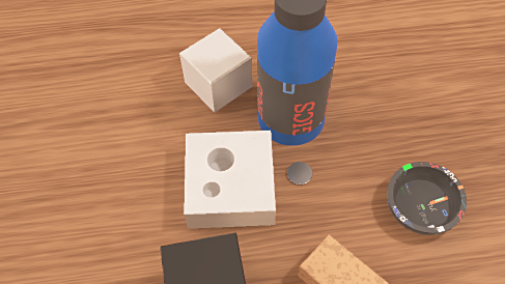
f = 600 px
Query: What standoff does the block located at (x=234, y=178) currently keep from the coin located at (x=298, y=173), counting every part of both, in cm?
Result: 1.1
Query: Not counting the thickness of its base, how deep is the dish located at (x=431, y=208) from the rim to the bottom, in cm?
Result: 1.2
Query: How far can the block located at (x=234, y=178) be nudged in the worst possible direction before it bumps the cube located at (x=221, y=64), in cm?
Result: 3.1
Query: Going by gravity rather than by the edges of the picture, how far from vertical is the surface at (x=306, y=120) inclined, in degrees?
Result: 0
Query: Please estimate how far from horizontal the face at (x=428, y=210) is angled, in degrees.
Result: 0
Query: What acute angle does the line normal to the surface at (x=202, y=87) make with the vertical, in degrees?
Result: 90
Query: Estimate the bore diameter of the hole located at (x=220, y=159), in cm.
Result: 1.9
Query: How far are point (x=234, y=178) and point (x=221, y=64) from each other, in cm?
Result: 8.6
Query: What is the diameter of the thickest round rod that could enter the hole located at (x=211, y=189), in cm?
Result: 1.2
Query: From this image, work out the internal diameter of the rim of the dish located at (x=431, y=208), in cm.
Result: 4.5
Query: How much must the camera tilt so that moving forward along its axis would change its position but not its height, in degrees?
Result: 59
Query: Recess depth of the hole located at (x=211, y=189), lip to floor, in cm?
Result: 0.9
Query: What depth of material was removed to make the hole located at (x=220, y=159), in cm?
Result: 1.6
